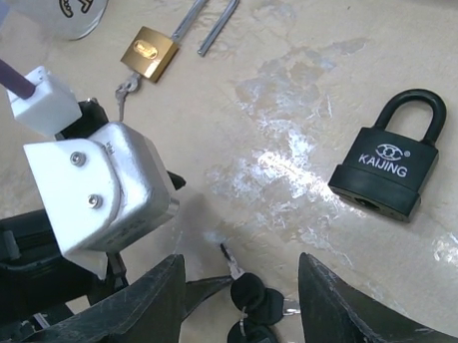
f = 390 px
Input: A robot reported the black padlock as the more distant object compared with the bare steel hook. Was that report accurate?
Output: no
Input: If the arm must approach the key at <273, 306> from the side without crossing over the black padlock in the image, should it come from the left or right?
Output: left
Input: If a robot used the bare steel hook's position as its estimate of where the key at <273, 306> is, which way would that estimate be off in the image, right or left?
Output: left
Input: Relative to the gripper in the camera image, which side does the black padlock leave unoccupied, right or left?
Output: left
Input: Which side of the bare steel hook is its near side to the gripper, right or left, as the camera sees it?
Output: right
